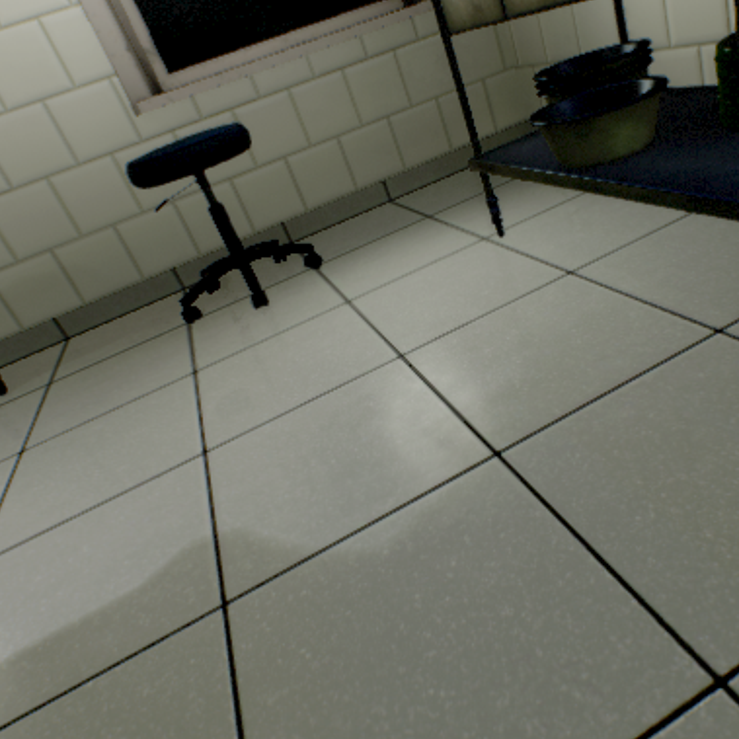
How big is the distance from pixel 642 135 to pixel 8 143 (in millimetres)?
2260

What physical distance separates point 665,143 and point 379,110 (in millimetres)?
1667

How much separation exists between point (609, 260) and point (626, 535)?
93cm

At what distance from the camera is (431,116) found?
2.82 meters

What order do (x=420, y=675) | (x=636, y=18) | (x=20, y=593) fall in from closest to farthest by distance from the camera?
(x=420, y=675), (x=20, y=593), (x=636, y=18)

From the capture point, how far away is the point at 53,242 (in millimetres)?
2598

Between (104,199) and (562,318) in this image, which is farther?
(104,199)

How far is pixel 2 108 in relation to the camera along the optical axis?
2386 millimetres

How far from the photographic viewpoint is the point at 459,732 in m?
0.71

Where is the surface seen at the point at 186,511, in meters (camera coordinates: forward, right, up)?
(1.29, -0.35, -0.28)

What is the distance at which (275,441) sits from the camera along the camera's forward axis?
140 cm

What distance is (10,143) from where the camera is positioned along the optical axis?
2.43 m

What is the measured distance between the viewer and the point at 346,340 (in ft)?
5.65

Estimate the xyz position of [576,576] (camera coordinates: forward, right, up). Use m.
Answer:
(0.81, 0.28, -0.27)

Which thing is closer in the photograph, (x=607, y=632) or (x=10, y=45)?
(x=607, y=632)

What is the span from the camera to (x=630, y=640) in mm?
712

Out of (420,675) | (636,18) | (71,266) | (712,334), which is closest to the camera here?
(420,675)

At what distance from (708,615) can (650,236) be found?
3.79 feet

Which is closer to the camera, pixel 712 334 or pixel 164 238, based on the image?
pixel 712 334

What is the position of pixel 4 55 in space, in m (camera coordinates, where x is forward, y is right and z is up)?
(2.33, -1.29, 1.13)

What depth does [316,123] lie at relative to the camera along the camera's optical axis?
270 centimetres

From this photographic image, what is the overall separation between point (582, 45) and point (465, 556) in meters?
2.20

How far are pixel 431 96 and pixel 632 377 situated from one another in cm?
211
